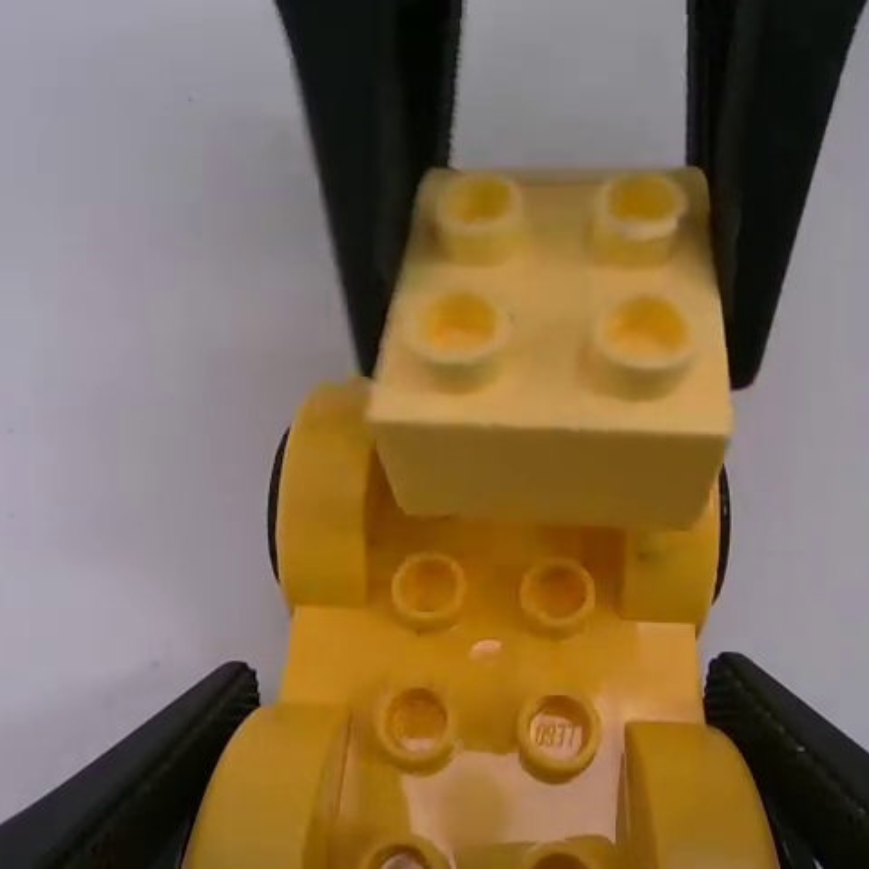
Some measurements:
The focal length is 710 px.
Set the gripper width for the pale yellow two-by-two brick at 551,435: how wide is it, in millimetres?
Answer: 32 millimetres.
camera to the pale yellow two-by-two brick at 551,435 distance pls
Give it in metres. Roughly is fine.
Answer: 0.06 metres.
